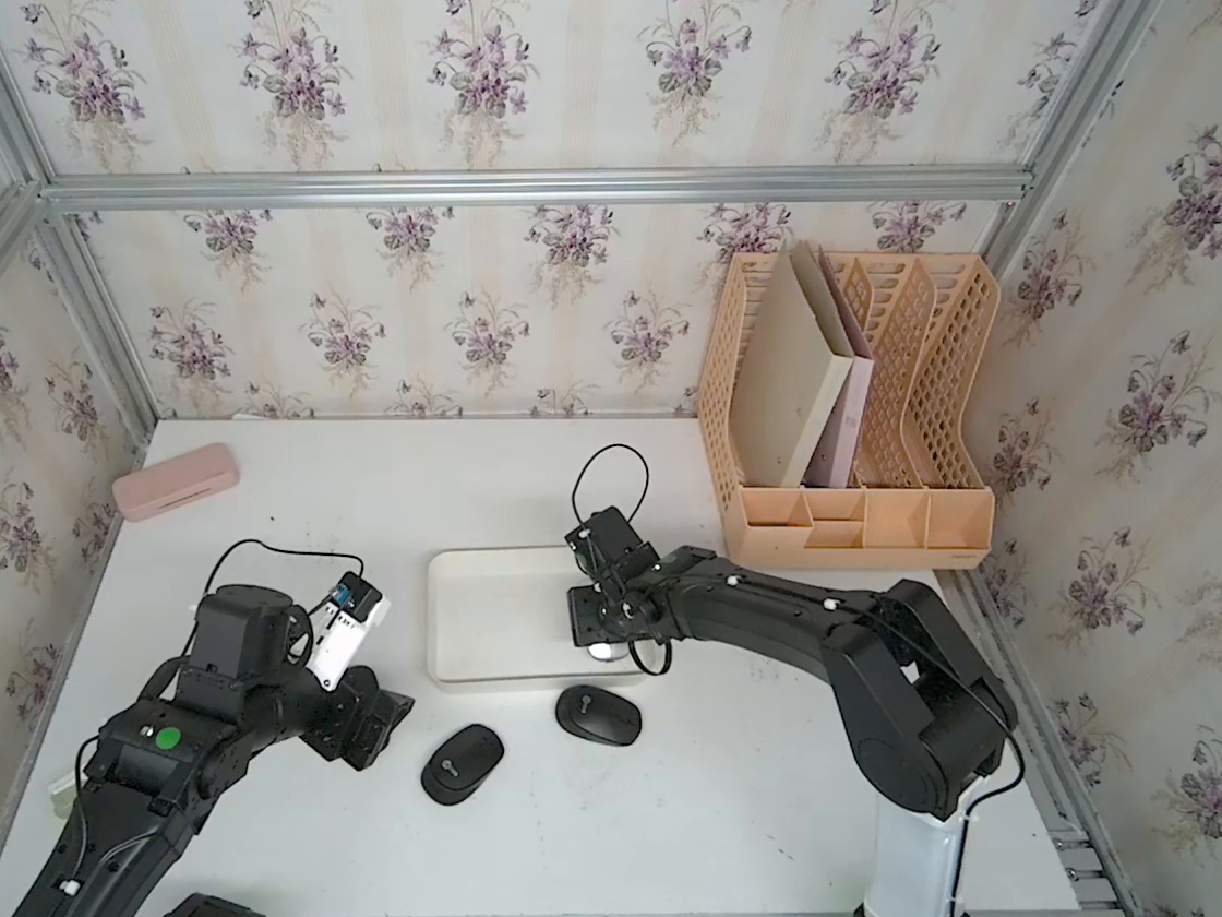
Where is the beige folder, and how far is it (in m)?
(791, 360), 1.009 m
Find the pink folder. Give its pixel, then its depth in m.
(835, 464), 1.006 m
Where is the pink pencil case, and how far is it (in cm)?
(158, 486), 111.5 cm
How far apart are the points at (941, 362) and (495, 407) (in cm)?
65.1
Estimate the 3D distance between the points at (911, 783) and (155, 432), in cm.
109.7
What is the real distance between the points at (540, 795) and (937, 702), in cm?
46.4
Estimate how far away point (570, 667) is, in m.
0.951
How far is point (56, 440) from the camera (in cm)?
103.8
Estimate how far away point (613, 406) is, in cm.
125.4
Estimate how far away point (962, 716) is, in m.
0.516
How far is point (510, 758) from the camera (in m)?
0.891
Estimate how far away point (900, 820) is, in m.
0.561
